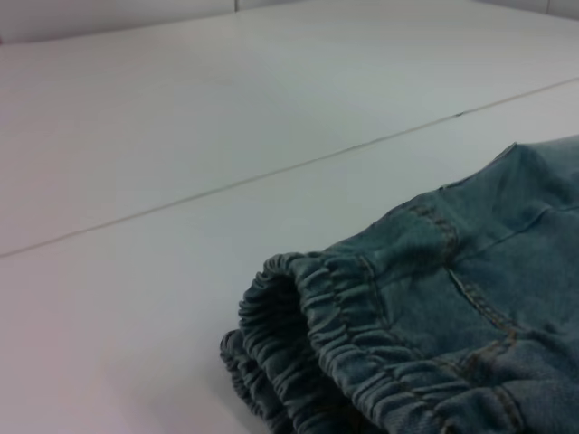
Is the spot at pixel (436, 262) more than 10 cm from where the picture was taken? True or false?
true

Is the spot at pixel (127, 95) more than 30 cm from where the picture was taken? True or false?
true

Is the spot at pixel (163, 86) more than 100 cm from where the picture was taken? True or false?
false

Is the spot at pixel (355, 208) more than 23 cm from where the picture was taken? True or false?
true

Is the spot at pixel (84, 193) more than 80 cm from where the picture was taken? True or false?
false

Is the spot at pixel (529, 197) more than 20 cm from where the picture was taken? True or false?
true

